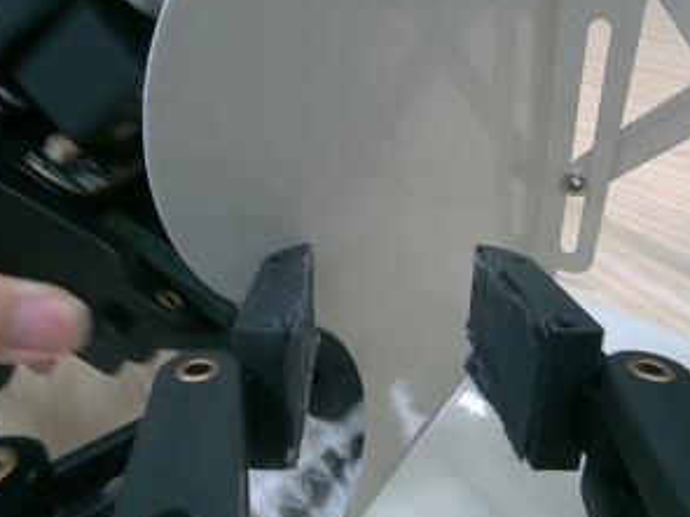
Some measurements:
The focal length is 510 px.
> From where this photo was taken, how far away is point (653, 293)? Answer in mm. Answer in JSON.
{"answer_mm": 215}
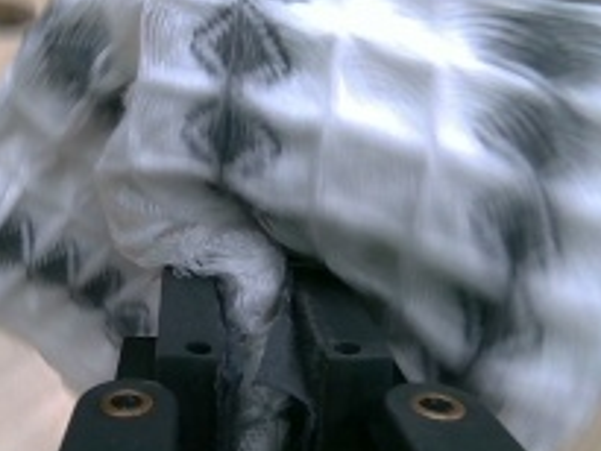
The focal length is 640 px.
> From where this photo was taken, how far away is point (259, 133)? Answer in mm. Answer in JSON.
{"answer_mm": 85}
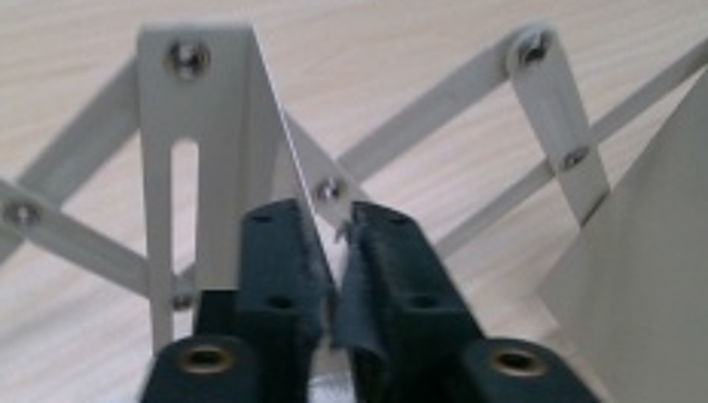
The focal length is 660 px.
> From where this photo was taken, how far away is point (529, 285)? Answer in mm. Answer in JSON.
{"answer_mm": 311}
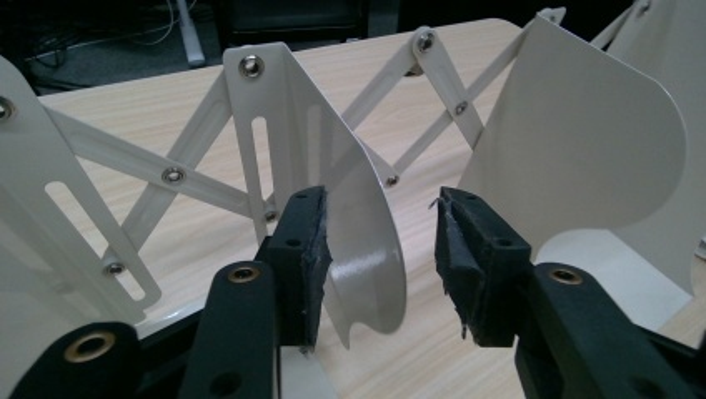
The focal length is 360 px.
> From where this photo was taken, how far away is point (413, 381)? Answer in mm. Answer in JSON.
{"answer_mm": 207}
